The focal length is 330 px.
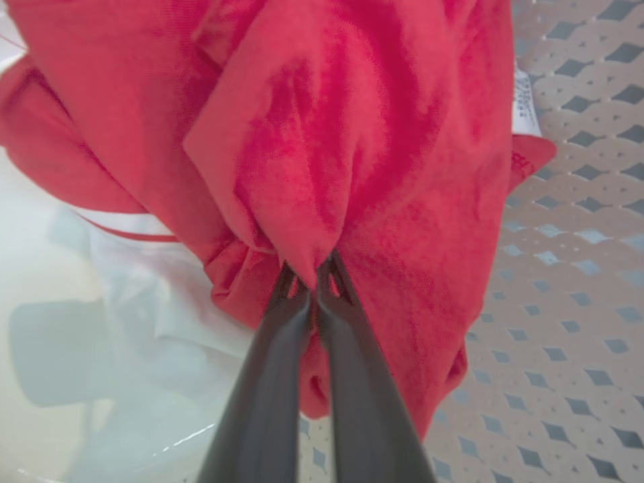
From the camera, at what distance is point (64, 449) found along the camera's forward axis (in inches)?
5.64

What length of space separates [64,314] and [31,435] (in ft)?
0.192

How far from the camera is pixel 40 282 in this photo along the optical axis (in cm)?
12.7

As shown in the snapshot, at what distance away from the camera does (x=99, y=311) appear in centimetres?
13.7

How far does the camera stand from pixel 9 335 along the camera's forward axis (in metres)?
0.127

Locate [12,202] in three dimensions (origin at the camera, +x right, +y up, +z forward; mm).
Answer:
(-117, 14, 118)

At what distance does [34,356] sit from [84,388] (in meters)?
0.024

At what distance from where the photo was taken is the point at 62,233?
126mm

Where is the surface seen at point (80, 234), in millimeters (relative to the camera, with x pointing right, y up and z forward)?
(-96, 3, 128)

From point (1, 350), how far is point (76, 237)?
55mm

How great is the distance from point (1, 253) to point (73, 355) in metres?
0.050

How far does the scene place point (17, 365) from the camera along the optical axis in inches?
5.15

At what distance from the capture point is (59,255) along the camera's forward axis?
12.7 cm

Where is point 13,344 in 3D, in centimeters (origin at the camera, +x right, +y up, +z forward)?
(-12.5, -4.2, 12.8)

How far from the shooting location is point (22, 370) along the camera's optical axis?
13.2cm

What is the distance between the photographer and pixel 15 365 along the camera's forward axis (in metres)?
0.130
